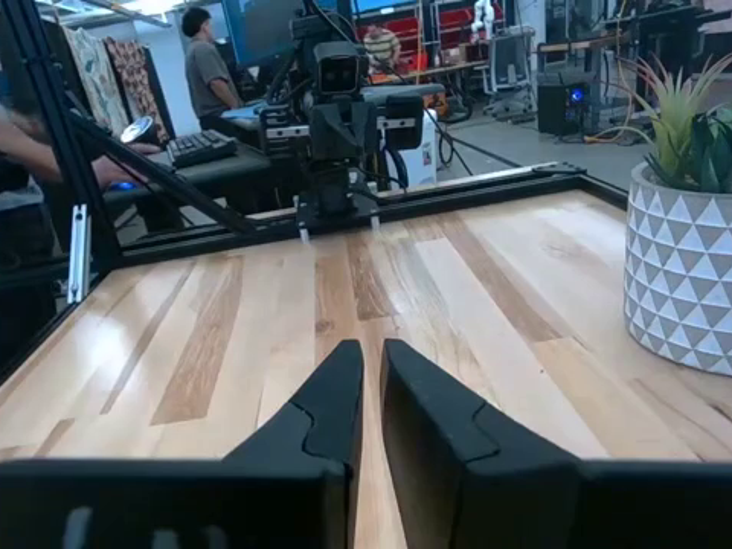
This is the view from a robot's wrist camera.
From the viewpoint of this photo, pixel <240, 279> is 623 mm away.
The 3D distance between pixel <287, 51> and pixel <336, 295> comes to 308 mm.
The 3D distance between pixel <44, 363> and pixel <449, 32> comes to 5217 mm.
